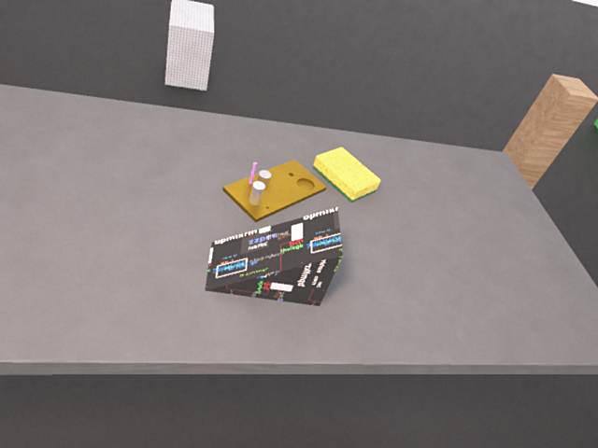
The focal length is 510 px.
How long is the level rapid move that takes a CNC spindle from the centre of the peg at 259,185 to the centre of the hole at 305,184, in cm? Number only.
10.7
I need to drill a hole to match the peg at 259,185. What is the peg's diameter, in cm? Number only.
1.9
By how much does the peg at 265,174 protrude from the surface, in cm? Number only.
1.4
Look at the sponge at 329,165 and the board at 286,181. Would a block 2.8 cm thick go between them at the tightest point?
no
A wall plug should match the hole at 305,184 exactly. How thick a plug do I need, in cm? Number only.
3.1
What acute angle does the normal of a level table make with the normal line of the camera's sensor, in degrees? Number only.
48
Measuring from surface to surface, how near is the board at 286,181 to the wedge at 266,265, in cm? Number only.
5.5
